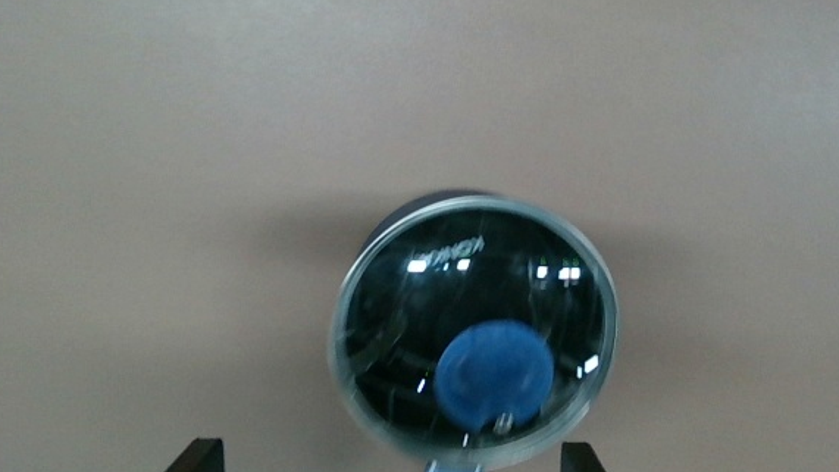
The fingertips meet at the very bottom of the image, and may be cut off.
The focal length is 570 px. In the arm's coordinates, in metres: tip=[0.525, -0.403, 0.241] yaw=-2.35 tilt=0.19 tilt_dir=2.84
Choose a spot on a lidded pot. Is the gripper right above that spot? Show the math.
Lidded pot: pixel (395, 319)
Spot straight below the gripper: (385, 271)
Error right in the image ≈ 0.005 m
Error up in the image ≈ -0.029 m
Image right, in the arm's axes = (cos(yaw), sin(yaw)) = (cos(-2.35), sin(-2.35)) = (-0.703, -0.711)
Image up, in the arm's axes = (-sin(yaw), cos(yaw)) = (0.711, -0.703)
Move = error right * image right + error up * image up = 0.005 * (-0.703, -0.711) + (-0.029) * (0.711, -0.703) = (-0.024, 0.017) m
Goal = tip + move = (0.525, -0.403) + (-0.024, 0.017) = (0.501, -0.386) m
Length of the move = sqrt((-0.024)^2 + 0.017^2) = 0.029 m
Lined up (within 0.02 m)? 0.029 >= 0.02, so no
